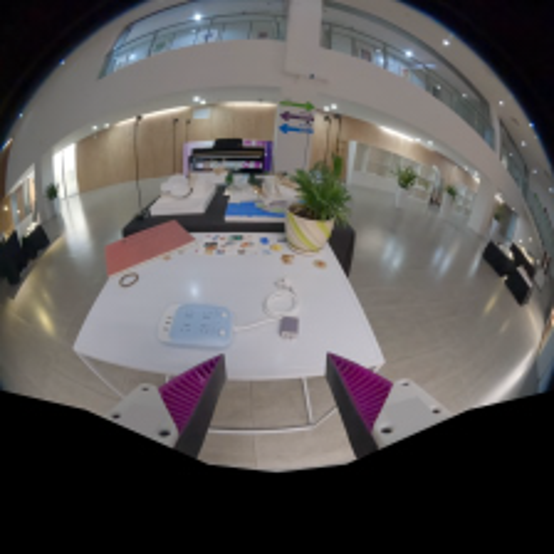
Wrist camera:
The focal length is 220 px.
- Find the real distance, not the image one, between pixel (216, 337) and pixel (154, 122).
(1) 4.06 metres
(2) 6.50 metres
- 2
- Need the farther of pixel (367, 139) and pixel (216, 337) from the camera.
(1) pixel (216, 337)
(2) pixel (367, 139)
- 2
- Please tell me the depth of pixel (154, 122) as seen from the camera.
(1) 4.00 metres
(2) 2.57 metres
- 1
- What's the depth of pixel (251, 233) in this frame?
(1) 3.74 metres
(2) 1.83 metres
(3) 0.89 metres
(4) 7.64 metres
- 3
